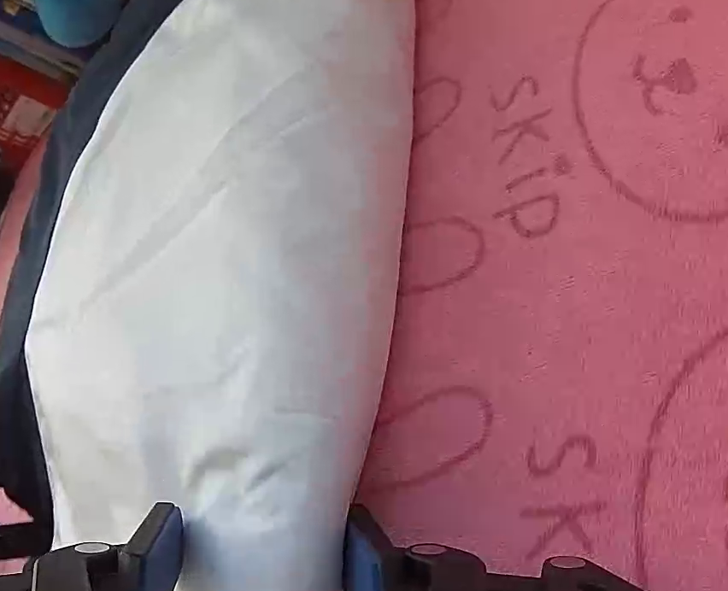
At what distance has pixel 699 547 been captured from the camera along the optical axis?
10.1cm

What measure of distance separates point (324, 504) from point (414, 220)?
90mm

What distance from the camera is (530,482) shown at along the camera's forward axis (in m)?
0.132

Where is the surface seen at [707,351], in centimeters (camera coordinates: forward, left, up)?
(11.4, -6.9, -0.9)

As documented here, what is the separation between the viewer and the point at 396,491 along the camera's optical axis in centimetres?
15.5

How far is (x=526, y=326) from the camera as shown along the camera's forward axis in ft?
0.478

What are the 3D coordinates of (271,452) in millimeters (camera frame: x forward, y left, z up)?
(126, 19, -32)

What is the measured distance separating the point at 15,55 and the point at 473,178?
484mm

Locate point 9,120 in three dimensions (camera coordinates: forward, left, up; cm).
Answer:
(55.4, 34.6, 18.7)

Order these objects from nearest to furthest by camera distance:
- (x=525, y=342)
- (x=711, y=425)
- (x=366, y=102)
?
(x=711, y=425)
(x=525, y=342)
(x=366, y=102)

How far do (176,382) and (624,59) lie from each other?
14.0cm

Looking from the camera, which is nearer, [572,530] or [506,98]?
[572,530]

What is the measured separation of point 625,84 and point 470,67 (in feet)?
0.180

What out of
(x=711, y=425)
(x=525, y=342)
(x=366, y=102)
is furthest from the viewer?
(x=366, y=102)

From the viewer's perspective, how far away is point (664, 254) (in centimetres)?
12.7

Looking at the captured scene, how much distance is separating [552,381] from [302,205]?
0.075 meters

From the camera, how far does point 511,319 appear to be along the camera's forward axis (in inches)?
5.89

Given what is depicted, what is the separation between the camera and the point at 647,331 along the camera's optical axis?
0.410ft

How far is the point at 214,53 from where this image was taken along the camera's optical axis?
0.635 ft

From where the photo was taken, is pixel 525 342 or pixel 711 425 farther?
pixel 525 342

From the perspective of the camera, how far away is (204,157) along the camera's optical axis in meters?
0.175

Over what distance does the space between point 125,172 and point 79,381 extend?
67 millimetres

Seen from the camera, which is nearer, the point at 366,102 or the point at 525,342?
the point at 525,342
